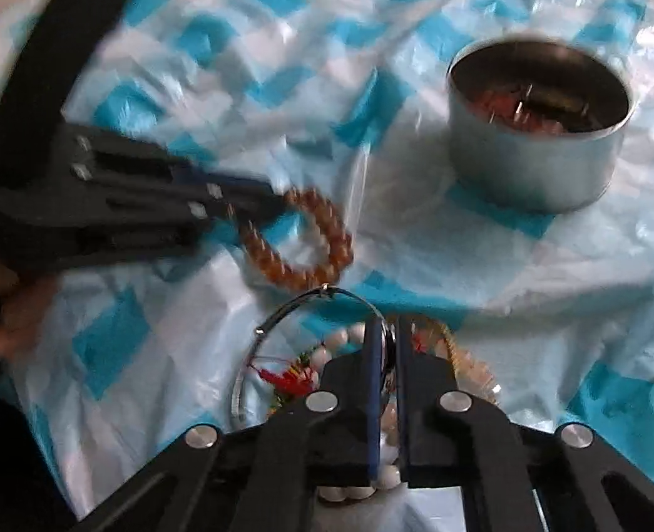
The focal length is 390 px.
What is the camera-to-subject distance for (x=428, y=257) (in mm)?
169

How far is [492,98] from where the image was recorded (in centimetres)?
18.3

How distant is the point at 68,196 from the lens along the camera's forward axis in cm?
11.1

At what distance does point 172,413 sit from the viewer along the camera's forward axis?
5.69 inches

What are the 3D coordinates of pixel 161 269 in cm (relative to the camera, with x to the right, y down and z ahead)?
(-9.4, 0.4, 20.3)

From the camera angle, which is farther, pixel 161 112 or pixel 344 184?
pixel 161 112

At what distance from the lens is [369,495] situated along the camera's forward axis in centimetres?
10.9

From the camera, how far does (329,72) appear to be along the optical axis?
27.1 centimetres

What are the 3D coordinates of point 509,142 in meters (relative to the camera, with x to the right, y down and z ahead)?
(0.076, -0.052, 0.144)

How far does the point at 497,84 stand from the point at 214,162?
0.188m

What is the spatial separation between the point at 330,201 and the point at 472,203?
74 mm

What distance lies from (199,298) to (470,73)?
0.593 feet

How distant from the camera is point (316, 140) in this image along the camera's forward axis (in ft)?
0.760

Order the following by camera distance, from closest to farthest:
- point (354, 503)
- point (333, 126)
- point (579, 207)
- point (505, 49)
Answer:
point (354, 503) < point (579, 207) < point (505, 49) < point (333, 126)

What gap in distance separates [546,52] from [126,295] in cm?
28.1

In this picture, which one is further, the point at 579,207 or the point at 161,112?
the point at 161,112

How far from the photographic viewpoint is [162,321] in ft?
0.574
